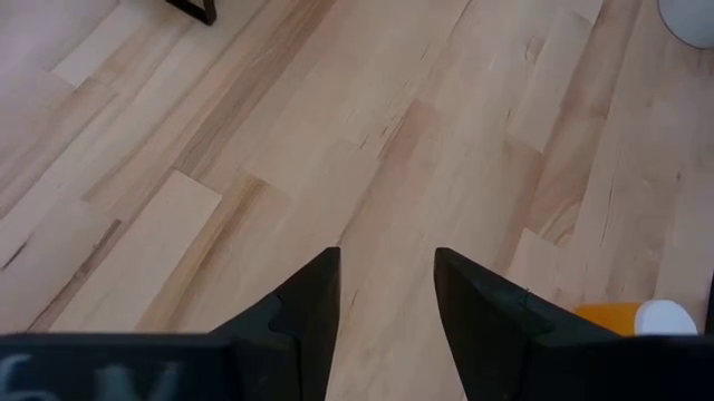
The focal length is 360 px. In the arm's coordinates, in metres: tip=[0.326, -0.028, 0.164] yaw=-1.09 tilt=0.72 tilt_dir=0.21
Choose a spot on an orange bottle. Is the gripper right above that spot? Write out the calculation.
Orange bottle: at (642, 318)
Spot straight below the gripper: (322, 305)
Gap right in the image ≈ 0.215 m
Gap up in the image ≈ -0.011 m
Image right, in the arm's axes = (cos(yaw), sin(yaw)) = (cos(-1.09), sin(-1.09)) = (0.462, -0.887)
Image up, in the arm's axes = (-sin(yaw), cos(yaw)) = (0.887, 0.462)
Move = gap right × image right + gap up × image up = 0.215 × (0.462, -0.887) + (-0.011) × (0.887, 0.462) = (0.090, -0.196) m
Goal = tip + move = (0.326, -0.028) + (0.090, -0.196) = (0.416, -0.224) m
Length of the move = √(0.090² + (-0.196)²) = 0.216 m
Lined up (within 0.02 m)? 0.216 ≥ 0.02, so no
